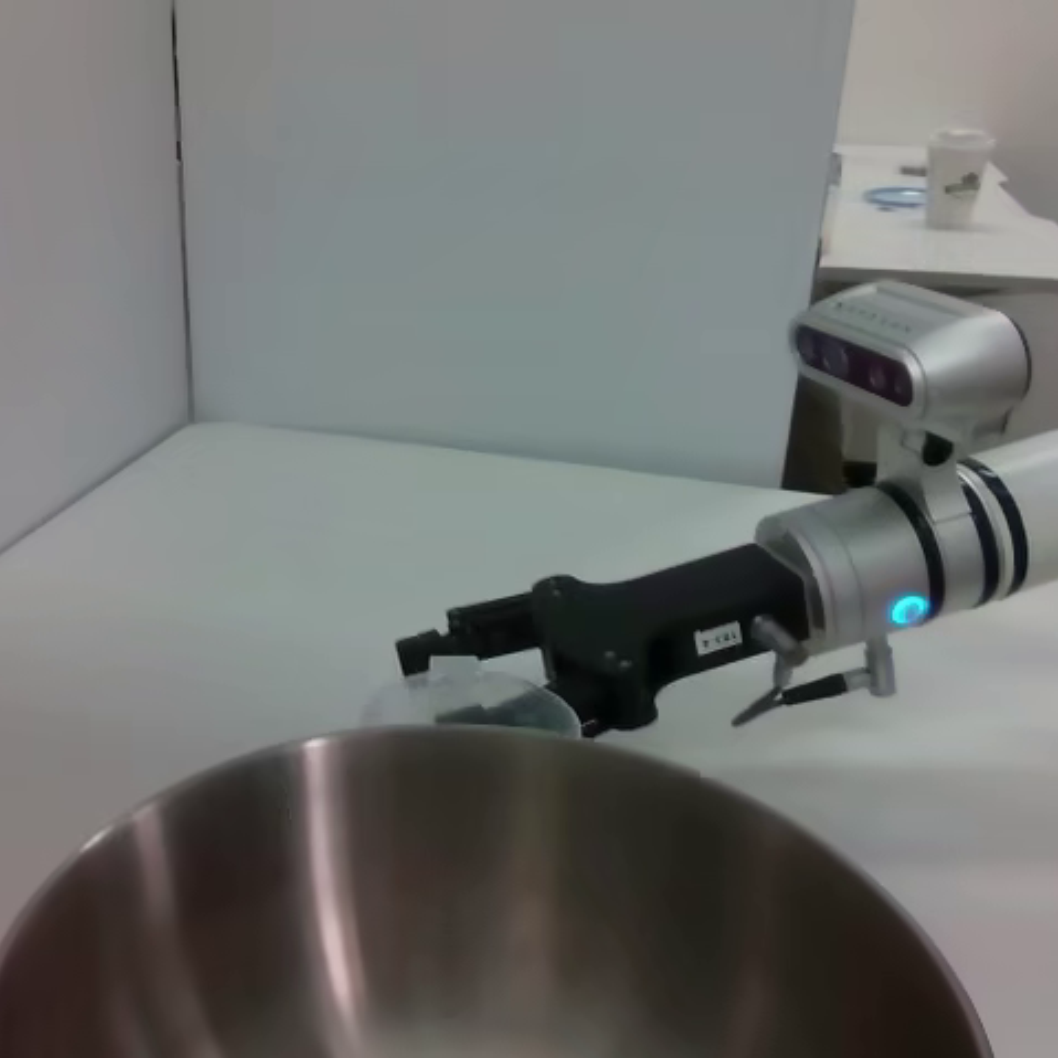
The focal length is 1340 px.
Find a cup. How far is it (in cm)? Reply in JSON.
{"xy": [959, 177], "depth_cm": 177.8}
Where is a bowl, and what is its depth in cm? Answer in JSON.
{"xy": [462, 904], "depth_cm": 40.6}
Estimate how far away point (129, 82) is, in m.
0.786
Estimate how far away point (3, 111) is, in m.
0.669
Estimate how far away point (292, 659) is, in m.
0.617
